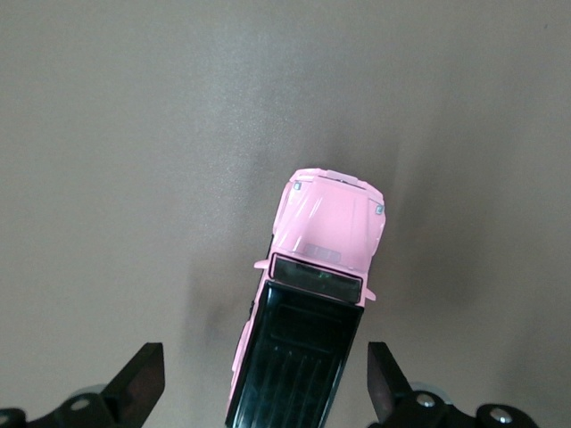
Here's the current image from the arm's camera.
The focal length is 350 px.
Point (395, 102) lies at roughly 0.178 m from the camera.
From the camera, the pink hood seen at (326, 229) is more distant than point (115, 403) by 0.046 m.
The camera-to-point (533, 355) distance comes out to 0.189 m.
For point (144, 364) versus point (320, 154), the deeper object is point (320, 154).
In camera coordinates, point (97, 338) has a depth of 0.201 m.
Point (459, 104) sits 0.176 m from the camera.
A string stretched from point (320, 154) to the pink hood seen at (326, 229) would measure 0.046 m.
